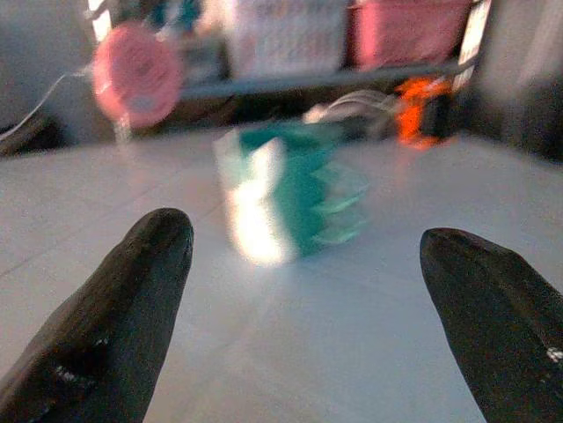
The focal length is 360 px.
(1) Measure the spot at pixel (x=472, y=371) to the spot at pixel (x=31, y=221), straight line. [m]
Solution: 0.457
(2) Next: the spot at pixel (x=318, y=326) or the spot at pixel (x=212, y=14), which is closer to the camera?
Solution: spot at pixel (x=318, y=326)
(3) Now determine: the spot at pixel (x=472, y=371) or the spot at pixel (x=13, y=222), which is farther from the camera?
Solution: spot at pixel (x=13, y=222)
